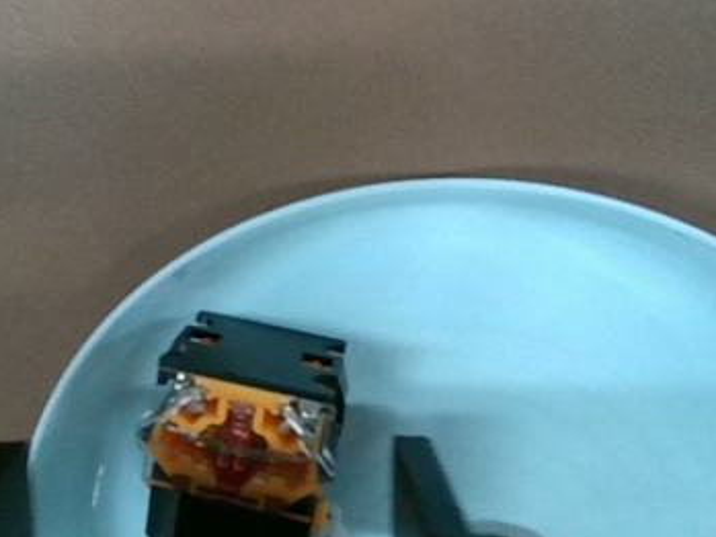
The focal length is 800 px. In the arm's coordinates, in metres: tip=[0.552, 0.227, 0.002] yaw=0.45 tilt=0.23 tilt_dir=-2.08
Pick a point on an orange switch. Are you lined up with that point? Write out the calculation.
Orange switch: pixel (241, 468)
Spot straight below the gripper: (213, 471)
Gap right in the image ≈ 0.010 m
Gap up in the image ≈ 0.014 m
Image right, in the arm's axes = (cos(yaw), sin(yaw)) = (cos(0.45), sin(0.45)) = (0.900, 0.435)
Image up, in the arm's axes = (-sin(yaw), cos(yaw)) = (-0.435, 0.900)
Move = gap right × image right + gap up × image up = 0.010 × (0.900, 0.435) + 0.014 × (-0.435, 0.900) = (0.003, 0.017) m
Goal = tip + move = (0.552, 0.227) + (0.003, 0.017) = (0.555, 0.244) m
Length of the move = √(0.003² + 0.017²) = 0.017 m
Lined up (within 0.02 m)? 0.017 < 0.02, so yes
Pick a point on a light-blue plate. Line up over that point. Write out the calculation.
Light-blue plate: pixel (624, 347)
Spot straight below the gripper: (213, 471)
Gap right in the image ≈ 0.081 m
Gap up in the image ≈ 0.029 m
Image right, in the arm's axes = (cos(yaw), sin(yaw)) = (cos(0.45), sin(0.45)) = (0.900, 0.435)
Image up, in the arm's axes = (-sin(yaw), cos(yaw)) = (-0.435, 0.900)
Move = gap right × image right + gap up × image up = 0.081 × (0.900, 0.435) + 0.029 × (-0.435, 0.900) = (0.060, 0.061) m
Goal = tip + move = (0.552, 0.227) + (0.060, 0.061) = (0.612, 0.288) m
Length of the move = √(0.060² + 0.061²) = 0.086 m
Lined up before the move (within 0.02 m)? 0.086 ≥ 0.02, so no
